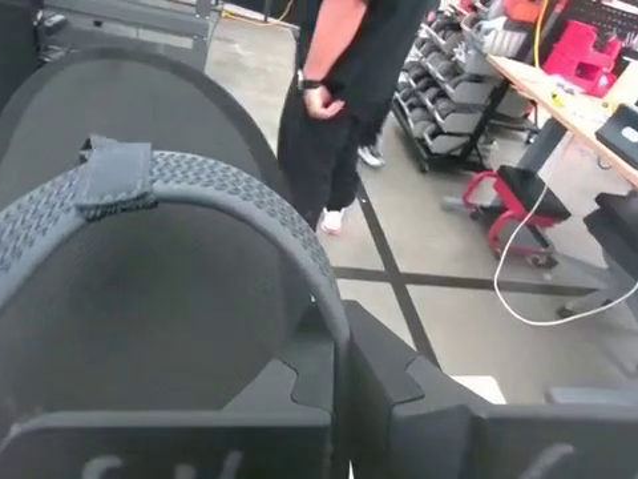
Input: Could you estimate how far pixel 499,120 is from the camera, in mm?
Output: 2739 millimeters
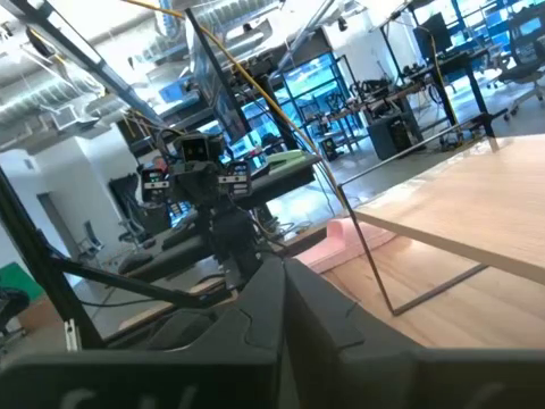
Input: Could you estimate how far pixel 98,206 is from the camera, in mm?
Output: 4448 millimeters
